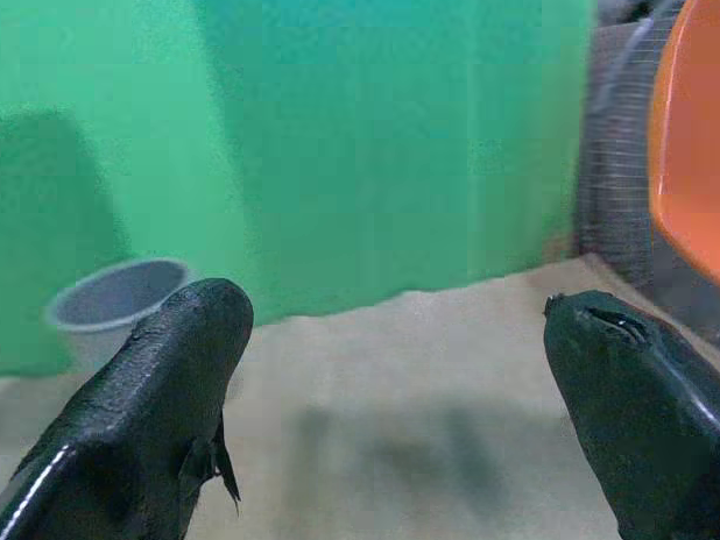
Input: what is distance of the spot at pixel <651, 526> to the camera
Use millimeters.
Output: It's roughly 68 mm from the lens.
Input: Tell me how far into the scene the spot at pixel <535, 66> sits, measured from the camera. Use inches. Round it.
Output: 14 in from the camera.
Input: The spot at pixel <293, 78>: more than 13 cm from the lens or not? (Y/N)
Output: Y.
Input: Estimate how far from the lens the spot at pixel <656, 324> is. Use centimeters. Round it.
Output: Estimated at 8 cm.
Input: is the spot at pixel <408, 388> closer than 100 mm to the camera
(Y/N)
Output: N.
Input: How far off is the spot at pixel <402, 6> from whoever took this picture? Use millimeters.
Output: Approximately 325 mm.
